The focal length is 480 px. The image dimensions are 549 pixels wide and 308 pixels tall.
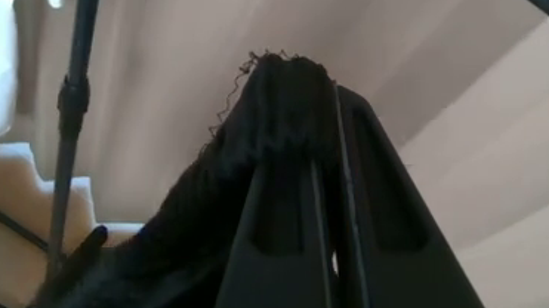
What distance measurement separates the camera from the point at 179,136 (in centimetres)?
92.0

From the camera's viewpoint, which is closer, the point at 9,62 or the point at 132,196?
the point at 9,62

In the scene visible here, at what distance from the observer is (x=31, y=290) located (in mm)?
1166

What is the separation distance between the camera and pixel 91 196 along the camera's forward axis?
51.79 inches

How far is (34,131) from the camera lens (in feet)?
3.635

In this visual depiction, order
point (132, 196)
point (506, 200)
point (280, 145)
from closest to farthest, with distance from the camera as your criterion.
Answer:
point (280, 145) < point (506, 200) < point (132, 196)

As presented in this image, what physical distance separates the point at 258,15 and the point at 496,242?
0.468m

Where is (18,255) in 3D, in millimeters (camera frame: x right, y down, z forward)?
(-626, 246, 1198)

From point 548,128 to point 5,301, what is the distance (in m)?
1.170

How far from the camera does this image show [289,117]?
98 mm

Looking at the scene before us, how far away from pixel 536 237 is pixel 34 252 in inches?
43.76

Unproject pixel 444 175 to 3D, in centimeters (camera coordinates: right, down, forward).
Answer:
(23.1, 2.9, 65.5)

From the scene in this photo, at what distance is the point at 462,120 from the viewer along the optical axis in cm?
58.0

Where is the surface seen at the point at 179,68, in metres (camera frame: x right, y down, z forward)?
(-0.154, -0.139, 0.779)

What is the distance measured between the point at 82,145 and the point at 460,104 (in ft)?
2.912

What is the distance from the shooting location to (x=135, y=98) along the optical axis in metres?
0.892

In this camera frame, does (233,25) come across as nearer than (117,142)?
Yes

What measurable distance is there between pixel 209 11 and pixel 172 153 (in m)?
0.379

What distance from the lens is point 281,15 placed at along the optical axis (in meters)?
0.626

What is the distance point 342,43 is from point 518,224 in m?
0.344

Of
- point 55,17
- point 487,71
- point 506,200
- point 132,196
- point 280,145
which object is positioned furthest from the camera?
point 132,196

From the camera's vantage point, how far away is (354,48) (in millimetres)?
595

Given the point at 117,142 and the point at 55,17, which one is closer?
the point at 55,17
